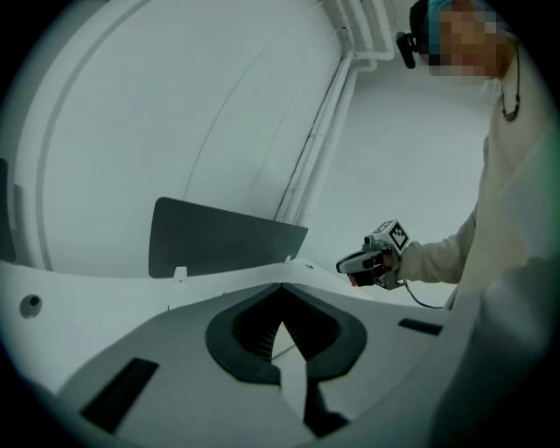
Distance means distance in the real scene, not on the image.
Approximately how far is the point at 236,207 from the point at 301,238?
49.7cm

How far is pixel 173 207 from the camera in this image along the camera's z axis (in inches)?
10.86

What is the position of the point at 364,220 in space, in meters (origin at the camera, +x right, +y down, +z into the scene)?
(0.637, -0.011, 0.911)

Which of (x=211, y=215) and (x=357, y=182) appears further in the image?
(x=357, y=182)

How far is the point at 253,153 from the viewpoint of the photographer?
530 millimetres

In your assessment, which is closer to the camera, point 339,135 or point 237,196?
point 237,196

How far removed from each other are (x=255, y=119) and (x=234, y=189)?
310 millimetres

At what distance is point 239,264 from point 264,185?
15.60 inches

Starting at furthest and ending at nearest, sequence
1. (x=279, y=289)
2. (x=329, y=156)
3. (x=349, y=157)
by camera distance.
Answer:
(x=349, y=157), (x=329, y=156), (x=279, y=289)

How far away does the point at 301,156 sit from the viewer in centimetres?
77.0

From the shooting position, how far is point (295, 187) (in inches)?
29.48

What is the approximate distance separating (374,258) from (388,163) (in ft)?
3.465

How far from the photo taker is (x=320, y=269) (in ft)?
3.182

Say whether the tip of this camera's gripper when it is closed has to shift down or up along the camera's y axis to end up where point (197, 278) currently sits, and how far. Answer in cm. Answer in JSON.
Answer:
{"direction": "down", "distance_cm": 14.8}

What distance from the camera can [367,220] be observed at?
2.953 ft

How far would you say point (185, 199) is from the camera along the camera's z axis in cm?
39.2

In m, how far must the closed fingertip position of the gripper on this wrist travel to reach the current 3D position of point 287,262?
0.755

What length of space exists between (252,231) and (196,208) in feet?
0.788

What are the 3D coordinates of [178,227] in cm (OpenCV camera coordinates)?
(-27.4, 1.7, 30.0)

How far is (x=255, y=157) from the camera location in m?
0.544

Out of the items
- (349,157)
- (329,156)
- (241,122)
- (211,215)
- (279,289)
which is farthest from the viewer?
(349,157)

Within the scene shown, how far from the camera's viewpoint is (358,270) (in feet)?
0.819

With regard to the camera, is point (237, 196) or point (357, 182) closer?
point (237, 196)

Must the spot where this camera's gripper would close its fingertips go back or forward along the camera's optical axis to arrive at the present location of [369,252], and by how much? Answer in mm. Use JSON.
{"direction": "forward", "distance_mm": 162}

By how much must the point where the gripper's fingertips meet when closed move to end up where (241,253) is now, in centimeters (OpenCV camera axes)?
(-16.8, 7.7, 41.1)

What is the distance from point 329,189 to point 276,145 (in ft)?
2.046

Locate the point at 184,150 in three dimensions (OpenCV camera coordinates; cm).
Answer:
(-30.3, -22.4, 33.0)
